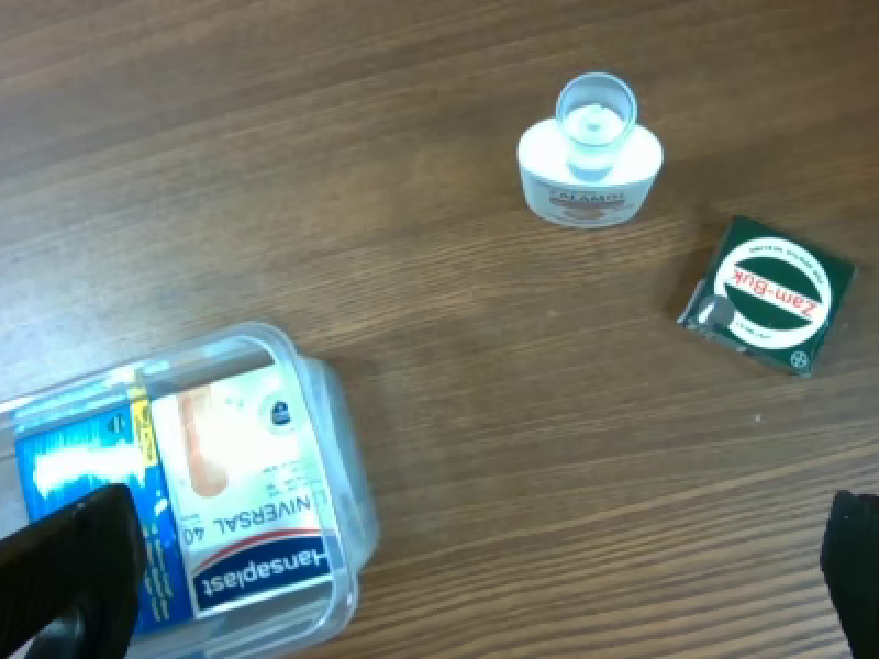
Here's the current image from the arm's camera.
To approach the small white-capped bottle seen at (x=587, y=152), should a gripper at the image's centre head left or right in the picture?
right
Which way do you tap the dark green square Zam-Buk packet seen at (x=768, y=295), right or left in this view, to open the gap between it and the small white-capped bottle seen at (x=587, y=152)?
right
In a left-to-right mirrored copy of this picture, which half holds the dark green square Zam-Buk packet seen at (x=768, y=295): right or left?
left
